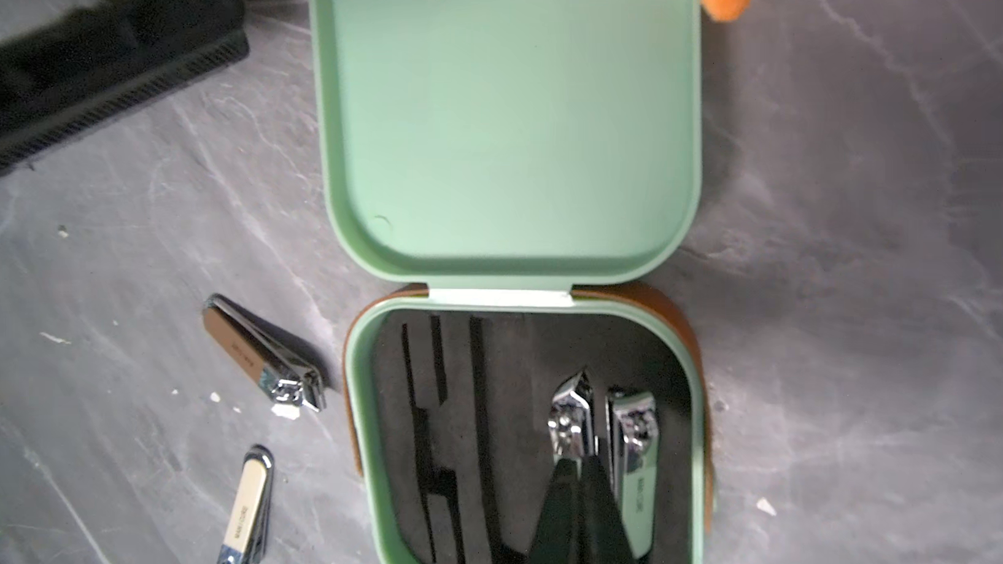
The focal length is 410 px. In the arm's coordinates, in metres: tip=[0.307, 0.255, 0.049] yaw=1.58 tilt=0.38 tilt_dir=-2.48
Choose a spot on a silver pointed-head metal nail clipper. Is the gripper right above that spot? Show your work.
Silver pointed-head metal nail clipper: pixel (571, 421)
Spot straight below the gripper: (581, 421)
Gap right in the image ≈ -0.003 m
Gap up in the image ≈ 0.000 m
Image right, in the arm's axes = (cos(yaw), sin(yaw)) = (cos(1.58), sin(1.58)) = (-0.009, 1.000)
Image up, in the arm's axes = (-sin(yaw), cos(yaw)) = (-1.000, -0.009)
Move = gap right × image right + gap up × image up = -0.003 × (-0.009, 1.000) + 0.000 × (-1.000, -0.009) = (0.000, -0.003) m
Target = tip + move = (0.307, 0.255) + (0.000, -0.003) = (0.307, 0.252) m
Length of the move = √(0.000² + (-0.003)²) = 0.003 m
Lined up (within 0.02 m)? 0.003 < 0.02, so yes
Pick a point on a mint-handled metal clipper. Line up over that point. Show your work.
Mint-handled metal clipper: pixel (637, 459)
Spot straight below the gripper: (581, 421)
Gap right in the image ≈ 0.016 m
Gap up in the image ≈ -0.009 m
Image right, in the arm's axes = (cos(yaw), sin(yaw)) = (cos(1.58), sin(1.58)) = (-0.009, 1.000)
Image up, in the arm's axes = (-sin(yaw), cos(yaw)) = (-1.000, -0.009)
Move = gap right × image right + gap up × image up = 0.016 × (-0.009, 1.000) + (-0.009) × (-1.000, -0.009) = (0.009, 0.016) m
Target = tip + move = (0.307, 0.255) + (0.009, 0.016) = (0.316, 0.271) m
Length of the move = √(0.009² + 0.016²) = 0.018 m
Already lined up (within 0.02 m)? 0.018 < 0.02, so yes
